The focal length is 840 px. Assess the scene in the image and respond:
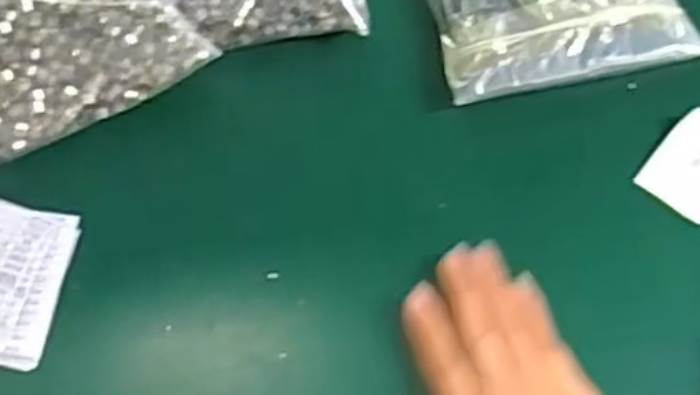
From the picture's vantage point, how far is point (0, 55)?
0.467m

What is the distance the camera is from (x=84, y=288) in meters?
0.452

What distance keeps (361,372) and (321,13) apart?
0.683 feet

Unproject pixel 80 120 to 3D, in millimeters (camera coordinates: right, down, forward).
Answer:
(-151, -42, 477)

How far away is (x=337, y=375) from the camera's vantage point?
0.436m

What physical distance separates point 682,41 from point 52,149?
37.8 centimetres

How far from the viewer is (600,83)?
507 mm

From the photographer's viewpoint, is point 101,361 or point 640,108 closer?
point 101,361

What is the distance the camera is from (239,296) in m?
0.457

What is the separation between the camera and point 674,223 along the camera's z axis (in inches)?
18.62

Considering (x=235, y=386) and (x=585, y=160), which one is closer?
(x=235, y=386)

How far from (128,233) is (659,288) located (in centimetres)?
29.6

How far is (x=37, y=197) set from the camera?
18.62 inches

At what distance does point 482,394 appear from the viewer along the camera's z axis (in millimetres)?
411

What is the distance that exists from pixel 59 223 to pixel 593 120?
0.312 metres

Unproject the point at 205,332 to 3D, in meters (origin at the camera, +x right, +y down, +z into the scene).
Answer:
(-0.077, 0.072, 0.445)

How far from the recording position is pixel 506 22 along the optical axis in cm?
49.8

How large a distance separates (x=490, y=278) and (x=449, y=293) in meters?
0.024

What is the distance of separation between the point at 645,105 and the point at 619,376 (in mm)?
163

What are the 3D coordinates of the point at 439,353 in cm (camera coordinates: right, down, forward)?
(4.6, 8.0, 42.6)
